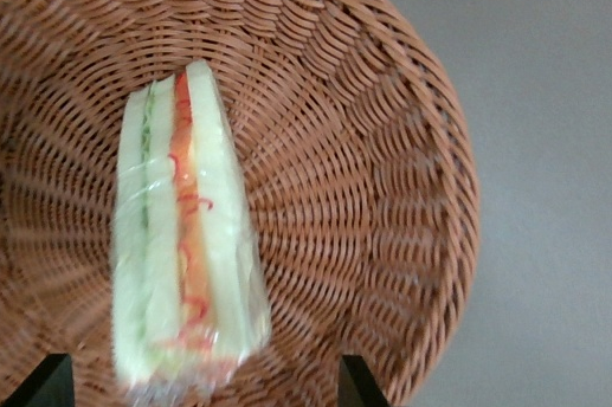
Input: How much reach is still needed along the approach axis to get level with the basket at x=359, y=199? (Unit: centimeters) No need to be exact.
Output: The basket at x=359, y=199: 10 cm.
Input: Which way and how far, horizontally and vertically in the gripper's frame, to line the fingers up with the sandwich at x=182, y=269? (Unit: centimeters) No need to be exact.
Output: The gripper should go 1 cm left and 3 cm up.
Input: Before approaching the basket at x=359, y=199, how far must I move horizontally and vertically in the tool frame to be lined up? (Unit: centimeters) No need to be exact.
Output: In the gripper's own frame, pointing the fingers straight at the basket at x=359, y=199 calls for a shift of 8 cm right and 5 cm up.
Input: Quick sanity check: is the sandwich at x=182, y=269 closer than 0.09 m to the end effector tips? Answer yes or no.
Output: yes
